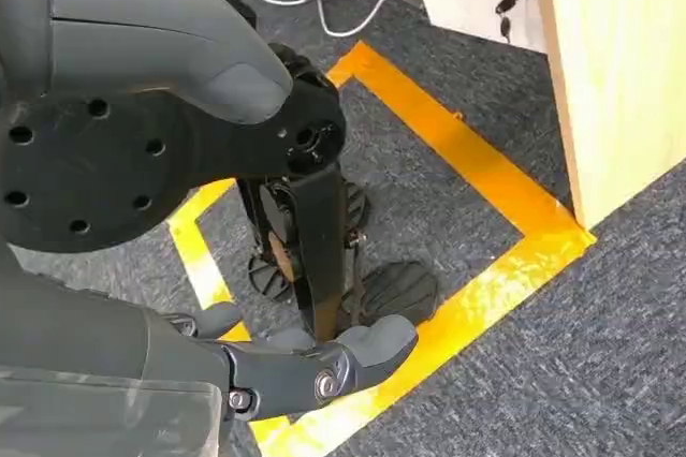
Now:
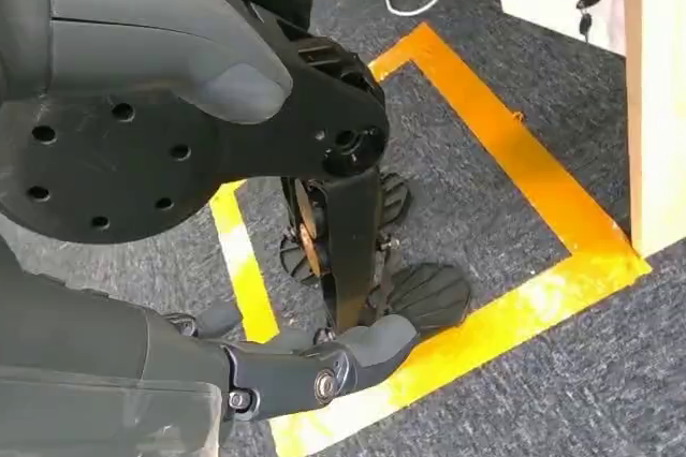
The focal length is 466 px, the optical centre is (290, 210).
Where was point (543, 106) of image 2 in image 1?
[480, 105]
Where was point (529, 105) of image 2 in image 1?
[467, 105]
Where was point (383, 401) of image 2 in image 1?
[369, 404]
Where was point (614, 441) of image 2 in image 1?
[589, 403]
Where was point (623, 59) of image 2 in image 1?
[543, 55]
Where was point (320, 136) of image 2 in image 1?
[282, 134]
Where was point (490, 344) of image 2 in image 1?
[463, 332]
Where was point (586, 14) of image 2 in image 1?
[505, 18]
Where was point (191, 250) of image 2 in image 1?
[157, 284]
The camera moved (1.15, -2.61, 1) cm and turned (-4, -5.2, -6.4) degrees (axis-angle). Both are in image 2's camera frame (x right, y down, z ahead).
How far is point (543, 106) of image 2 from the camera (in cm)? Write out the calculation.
In image 1: (480, 105)
Lens distortion: small
Corrected for the turn = (480, 105) rotated by (4, 5.2, 6.4) degrees = (548, 91)
Parallax in y = 91 - 106 = -15 px
Pixels from centre = 91 - 210 = -119 px
Depth = (focal length * move down - pixels from centre * move ahead) / parallax = (466 * (-2.61) - (-119) * 1) / (-15) = (-1216.26 - (-119)) / (-15) = -1097.26 / (-15) = 73.2 cm
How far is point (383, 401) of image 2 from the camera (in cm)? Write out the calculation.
In image 1: (369, 404)
Lens distortion: small
Corrected for the turn = (369, 404) rotated by (4, 5.2, 6.4) degrees = (390, 380)
Parallax in y = 380 - 401 = -21 px
Pixels from centre = 380 - 210 = 170 px
Depth = (focal length * move down - pixels from centre * move ahead) / parallax = (466 * (-2.61) - 170 * 1) / (-21) = (-1216.26 - 170) / (-21) = -1386.26 / (-21) = 66.0 cm
